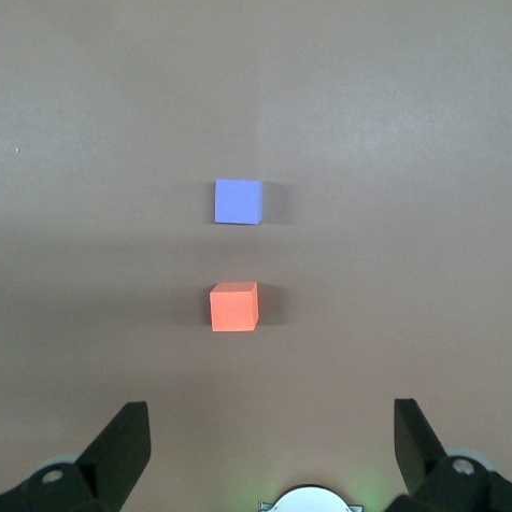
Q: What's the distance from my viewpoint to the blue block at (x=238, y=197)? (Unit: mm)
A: Approx. 578mm.
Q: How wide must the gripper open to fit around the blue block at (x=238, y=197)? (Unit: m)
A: Approx. 0.065m.
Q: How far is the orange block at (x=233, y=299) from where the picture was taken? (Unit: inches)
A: Approx. 24.0in.
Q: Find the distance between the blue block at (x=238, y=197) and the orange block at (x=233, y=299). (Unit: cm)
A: Approx. 14.9cm.
